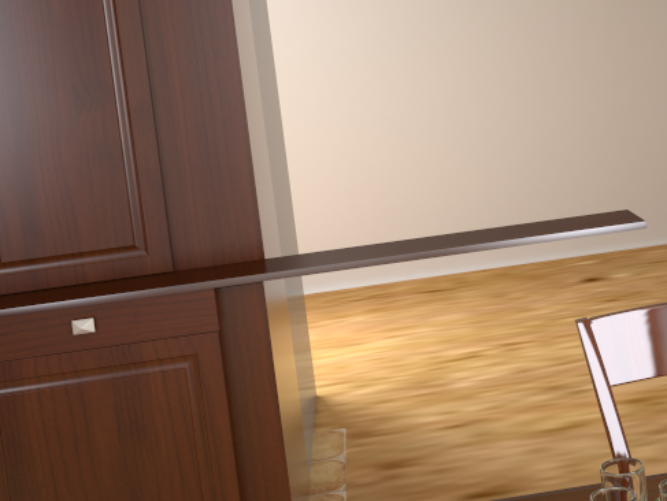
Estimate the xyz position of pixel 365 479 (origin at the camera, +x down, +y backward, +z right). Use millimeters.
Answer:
(686, -3827, 102)

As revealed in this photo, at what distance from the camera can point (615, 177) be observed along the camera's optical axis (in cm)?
648

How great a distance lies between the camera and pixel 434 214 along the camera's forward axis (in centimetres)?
652

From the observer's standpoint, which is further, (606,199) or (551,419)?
(606,199)

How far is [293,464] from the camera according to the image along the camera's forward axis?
3322 millimetres

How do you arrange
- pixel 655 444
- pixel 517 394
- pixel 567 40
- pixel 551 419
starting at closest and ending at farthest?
pixel 655 444 → pixel 551 419 → pixel 517 394 → pixel 567 40

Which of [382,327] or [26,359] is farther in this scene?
[382,327]

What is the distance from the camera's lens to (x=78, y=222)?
10.2 ft

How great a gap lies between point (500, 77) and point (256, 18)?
277 centimetres

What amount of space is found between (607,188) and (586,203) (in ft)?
0.46

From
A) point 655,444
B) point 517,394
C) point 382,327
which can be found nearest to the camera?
point 655,444

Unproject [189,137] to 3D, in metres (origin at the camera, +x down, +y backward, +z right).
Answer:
(-0.29, -3.10, -0.36)

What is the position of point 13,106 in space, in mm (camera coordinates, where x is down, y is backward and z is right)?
(-361, -3067, -790)

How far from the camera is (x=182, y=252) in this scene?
3.15 m

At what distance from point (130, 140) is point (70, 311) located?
0.44m

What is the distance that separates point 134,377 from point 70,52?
31.7 inches

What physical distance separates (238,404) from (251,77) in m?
0.89

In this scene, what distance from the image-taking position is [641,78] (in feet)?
20.9

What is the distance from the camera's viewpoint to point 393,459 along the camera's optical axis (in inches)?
156

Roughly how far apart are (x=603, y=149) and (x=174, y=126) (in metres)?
3.84

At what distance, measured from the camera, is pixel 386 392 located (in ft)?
15.3

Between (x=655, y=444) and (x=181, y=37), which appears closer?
(x=181, y=37)

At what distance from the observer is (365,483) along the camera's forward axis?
379 centimetres
